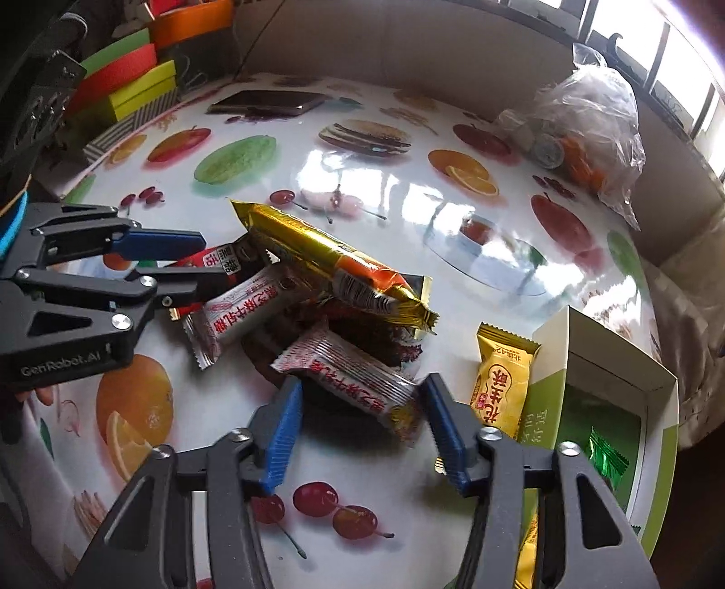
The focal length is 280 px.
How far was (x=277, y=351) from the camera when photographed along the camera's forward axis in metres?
0.134

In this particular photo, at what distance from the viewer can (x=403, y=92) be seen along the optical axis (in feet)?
1.157

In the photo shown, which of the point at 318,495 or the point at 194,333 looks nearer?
the point at 318,495

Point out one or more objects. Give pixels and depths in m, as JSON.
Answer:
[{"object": "open green-and-white cardboard box", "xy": [553, 345], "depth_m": 0.118}, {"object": "yellow peanut-candy packet", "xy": [498, 385], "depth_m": 0.114}, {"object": "white-and-red striped snack packet", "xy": [353, 376], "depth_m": 0.114}]

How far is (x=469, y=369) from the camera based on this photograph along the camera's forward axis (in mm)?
138

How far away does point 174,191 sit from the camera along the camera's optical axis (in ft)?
0.624

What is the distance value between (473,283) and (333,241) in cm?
9.5

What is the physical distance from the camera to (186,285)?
0.359ft

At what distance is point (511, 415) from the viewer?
0.350ft

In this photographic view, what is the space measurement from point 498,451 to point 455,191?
0.207 meters

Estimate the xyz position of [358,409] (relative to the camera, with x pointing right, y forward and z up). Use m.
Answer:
(-0.001, 0.123, -0.047)

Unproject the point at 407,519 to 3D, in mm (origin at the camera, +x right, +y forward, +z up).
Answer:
(21, 99, -96)

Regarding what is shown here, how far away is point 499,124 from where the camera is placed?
0.289 m

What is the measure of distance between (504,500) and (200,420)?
12.9 centimetres

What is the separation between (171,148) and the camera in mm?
231

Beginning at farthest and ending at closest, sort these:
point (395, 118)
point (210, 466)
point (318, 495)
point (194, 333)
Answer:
point (395, 118)
point (194, 333)
point (318, 495)
point (210, 466)

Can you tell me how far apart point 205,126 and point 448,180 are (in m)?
0.301

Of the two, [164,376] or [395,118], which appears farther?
[395,118]
